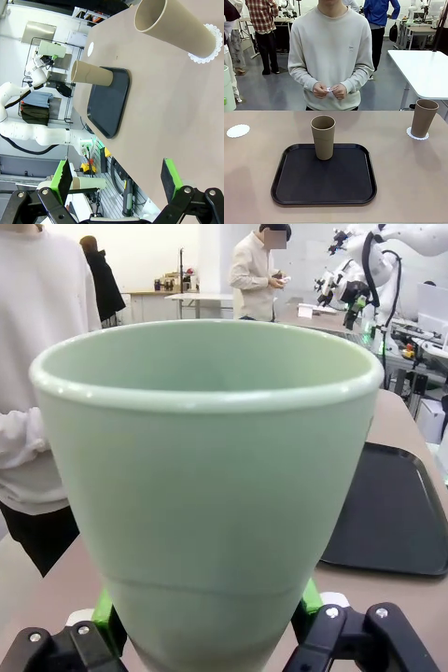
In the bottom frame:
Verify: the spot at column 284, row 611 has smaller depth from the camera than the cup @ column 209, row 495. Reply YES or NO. NO
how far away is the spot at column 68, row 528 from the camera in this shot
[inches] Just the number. 25.7
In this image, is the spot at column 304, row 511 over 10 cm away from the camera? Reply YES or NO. NO
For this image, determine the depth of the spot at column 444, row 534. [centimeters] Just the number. 44.7
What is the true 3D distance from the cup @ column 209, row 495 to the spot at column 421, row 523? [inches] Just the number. 21.5
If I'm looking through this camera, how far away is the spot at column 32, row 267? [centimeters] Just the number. 46.1
